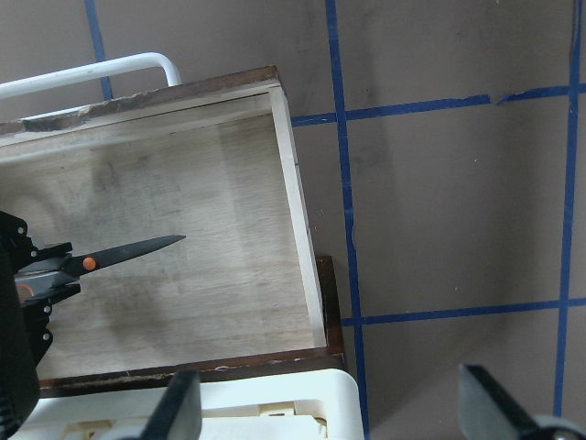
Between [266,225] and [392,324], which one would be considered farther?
[392,324]

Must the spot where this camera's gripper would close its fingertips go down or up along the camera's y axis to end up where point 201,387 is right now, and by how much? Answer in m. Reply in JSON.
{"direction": "down", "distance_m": 0.053}

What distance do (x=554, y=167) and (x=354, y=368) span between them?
0.319 metres

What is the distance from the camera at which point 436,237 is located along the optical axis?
18.61 inches

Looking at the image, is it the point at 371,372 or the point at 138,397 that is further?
the point at 371,372

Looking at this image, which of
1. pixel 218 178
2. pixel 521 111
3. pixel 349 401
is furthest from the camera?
pixel 521 111

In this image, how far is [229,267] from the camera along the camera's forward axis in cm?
36.4

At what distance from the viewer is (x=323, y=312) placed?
0.343 m

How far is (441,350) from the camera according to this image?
507 mm

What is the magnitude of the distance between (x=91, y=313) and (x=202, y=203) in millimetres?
143

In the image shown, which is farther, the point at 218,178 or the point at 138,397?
the point at 218,178

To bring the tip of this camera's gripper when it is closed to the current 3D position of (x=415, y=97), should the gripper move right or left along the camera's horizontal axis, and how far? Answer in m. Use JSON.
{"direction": "right", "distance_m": 0.112}

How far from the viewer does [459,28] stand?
41.7cm

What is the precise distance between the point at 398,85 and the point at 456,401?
38.4 cm

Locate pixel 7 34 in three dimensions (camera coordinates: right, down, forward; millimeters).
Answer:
(-299, -195, 440)

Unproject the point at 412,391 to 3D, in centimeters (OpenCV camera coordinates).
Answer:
(14.6, 21.0, 52.3)

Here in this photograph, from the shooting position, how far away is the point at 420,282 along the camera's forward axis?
1.597 feet

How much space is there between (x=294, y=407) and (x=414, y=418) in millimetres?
338

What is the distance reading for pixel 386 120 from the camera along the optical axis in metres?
0.443

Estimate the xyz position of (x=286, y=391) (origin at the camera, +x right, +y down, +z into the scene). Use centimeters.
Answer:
(-0.5, 10.7, 26.8)

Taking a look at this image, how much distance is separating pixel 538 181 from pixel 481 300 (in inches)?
5.71

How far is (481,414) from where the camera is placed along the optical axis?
0.127 meters

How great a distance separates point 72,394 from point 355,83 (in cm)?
36.8

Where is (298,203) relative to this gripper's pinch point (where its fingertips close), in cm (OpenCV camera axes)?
(-0.9, -7.1, 15.1)

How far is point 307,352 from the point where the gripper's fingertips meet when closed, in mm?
133

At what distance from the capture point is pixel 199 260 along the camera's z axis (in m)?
0.365

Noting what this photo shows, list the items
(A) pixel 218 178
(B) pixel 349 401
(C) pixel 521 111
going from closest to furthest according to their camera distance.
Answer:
(B) pixel 349 401 → (A) pixel 218 178 → (C) pixel 521 111
